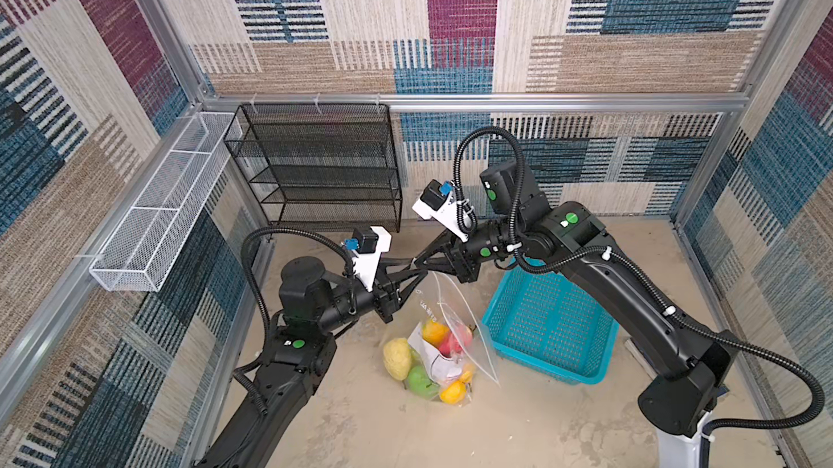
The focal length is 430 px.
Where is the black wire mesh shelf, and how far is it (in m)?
(301, 161), 1.106 m
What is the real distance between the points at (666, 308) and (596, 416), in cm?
47.3
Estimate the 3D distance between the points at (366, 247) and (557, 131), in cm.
65.4
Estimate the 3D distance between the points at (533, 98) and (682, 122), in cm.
37.7
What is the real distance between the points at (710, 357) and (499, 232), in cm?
30.7
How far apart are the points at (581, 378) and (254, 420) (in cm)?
57.2
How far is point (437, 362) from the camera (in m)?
0.77
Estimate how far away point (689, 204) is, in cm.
120.3
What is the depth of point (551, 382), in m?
0.93
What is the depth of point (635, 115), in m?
1.02
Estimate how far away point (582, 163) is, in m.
1.13
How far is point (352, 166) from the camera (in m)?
1.12
